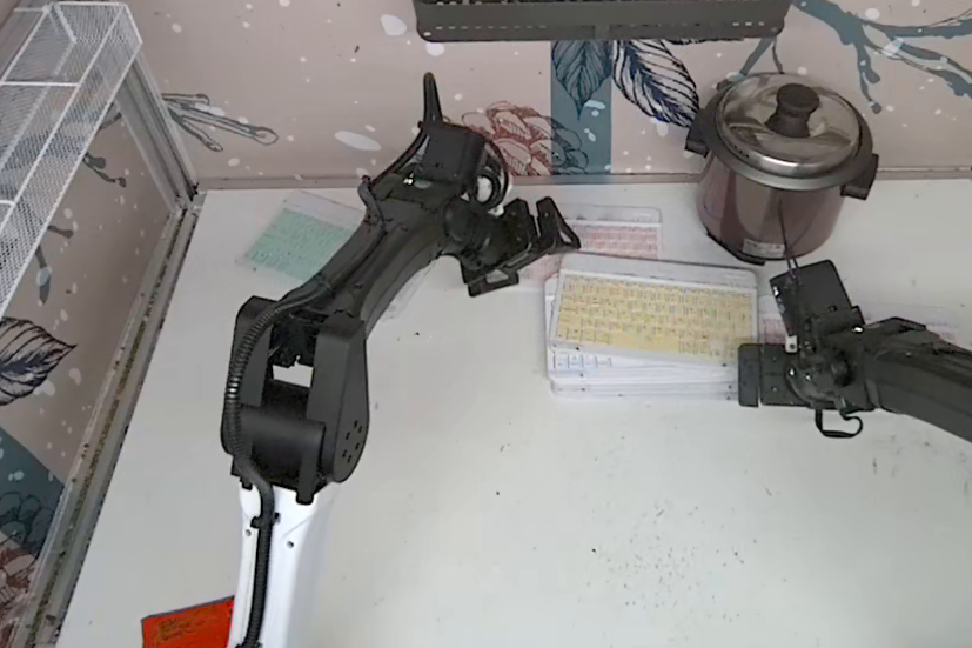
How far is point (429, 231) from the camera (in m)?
0.762
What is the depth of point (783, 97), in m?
1.018
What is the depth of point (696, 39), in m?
1.117
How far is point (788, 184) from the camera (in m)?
1.012
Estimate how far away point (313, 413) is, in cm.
60.7
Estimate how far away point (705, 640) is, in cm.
83.8
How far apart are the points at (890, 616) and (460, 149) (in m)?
0.627
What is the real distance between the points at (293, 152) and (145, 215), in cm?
22.6
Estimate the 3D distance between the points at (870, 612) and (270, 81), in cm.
95.3
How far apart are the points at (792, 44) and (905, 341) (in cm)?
55.1
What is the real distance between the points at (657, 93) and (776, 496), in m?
0.557
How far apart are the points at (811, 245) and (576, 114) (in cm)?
36.5
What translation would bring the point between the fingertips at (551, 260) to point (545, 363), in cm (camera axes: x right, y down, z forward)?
-0.7, 12.2, -1.2
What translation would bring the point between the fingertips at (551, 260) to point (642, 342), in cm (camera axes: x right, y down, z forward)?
10.7, 9.8, -0.5
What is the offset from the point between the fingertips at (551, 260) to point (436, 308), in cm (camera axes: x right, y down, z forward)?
-14.8, 6.3, 8.7
